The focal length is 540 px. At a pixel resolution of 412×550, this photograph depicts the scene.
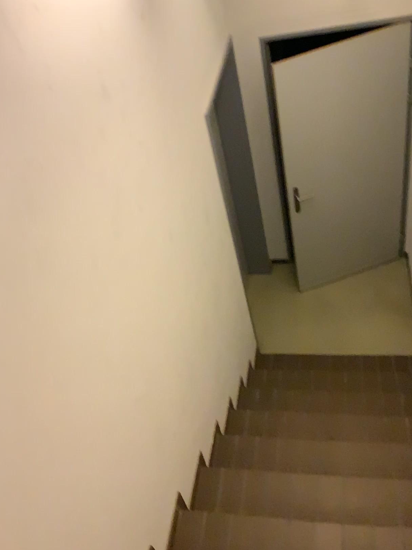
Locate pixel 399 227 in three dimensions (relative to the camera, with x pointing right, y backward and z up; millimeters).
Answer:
(1592, -4401, 392)

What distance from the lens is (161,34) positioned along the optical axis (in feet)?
6.91

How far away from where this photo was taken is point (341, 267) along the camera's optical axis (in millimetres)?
4515

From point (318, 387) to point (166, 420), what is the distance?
1714 millimetres

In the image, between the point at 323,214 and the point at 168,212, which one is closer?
the point at 168,212

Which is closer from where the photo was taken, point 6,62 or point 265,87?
point 6,62

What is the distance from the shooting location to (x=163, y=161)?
2.10 metres

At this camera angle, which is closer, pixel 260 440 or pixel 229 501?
pixel 229 501

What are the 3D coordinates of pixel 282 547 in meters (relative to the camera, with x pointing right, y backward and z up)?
(0.29, -2.02, -1.02)

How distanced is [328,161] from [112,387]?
272 cm

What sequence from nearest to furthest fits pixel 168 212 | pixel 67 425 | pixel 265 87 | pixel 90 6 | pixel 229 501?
pixel 67 425 → pixel 90 6 → pixel 168 212 → pixel 229 501 → pixel 265 87

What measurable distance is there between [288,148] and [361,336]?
1.59 m

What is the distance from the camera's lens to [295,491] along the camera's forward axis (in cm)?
238

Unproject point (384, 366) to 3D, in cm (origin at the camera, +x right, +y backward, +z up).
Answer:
(125, -376, -64)

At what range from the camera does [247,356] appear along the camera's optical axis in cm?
343

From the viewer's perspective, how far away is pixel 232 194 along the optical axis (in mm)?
4198

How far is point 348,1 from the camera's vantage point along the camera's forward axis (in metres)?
3.30

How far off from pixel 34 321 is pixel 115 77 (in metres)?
0.85

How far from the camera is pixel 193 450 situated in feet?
7.80

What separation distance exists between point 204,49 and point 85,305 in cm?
185

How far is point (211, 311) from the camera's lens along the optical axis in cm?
269

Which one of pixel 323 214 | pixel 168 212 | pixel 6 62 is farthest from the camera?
pixel 323 214

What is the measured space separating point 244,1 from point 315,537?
9.91ft
